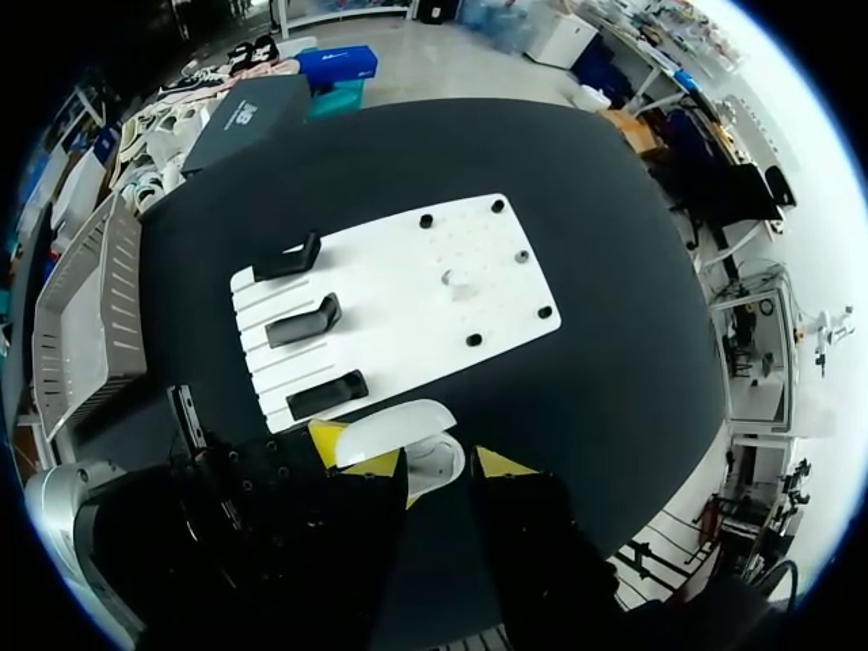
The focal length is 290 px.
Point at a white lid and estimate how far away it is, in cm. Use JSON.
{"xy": [399, 426], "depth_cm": 9.6}
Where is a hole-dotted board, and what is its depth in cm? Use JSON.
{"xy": [417, 288], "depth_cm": 25.1}
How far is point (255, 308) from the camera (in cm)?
22.2
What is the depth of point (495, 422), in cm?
25.9
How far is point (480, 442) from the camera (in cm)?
25.5
